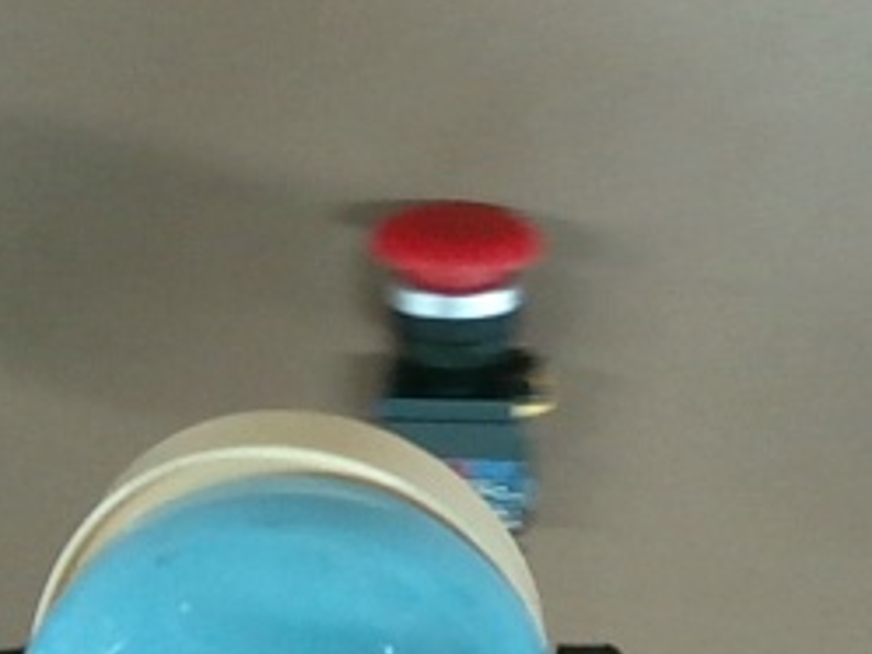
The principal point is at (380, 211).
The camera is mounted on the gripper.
Give the red pushbutton's coordinates in the camera frame, in cm, with axes x right, y down, z forward.
(1.5, 0.7, 30.3)
